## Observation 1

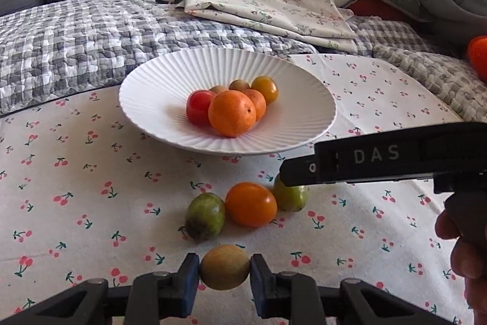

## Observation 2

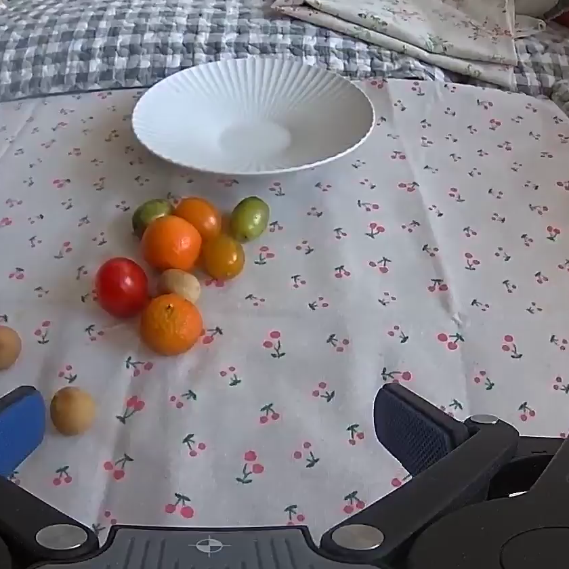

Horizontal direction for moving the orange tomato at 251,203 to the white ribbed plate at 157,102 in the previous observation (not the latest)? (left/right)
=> left
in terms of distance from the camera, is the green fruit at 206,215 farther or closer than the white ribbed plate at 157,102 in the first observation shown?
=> closer
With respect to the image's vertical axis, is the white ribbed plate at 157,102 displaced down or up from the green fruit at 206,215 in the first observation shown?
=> up
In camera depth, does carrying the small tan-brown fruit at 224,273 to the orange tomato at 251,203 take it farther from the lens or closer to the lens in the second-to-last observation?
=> farther
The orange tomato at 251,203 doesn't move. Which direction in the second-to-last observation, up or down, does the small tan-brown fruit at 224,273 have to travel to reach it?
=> up
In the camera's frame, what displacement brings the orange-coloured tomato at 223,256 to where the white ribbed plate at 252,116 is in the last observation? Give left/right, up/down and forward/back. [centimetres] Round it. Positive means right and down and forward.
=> 3, -14, 15
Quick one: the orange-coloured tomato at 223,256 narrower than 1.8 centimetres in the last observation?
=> No
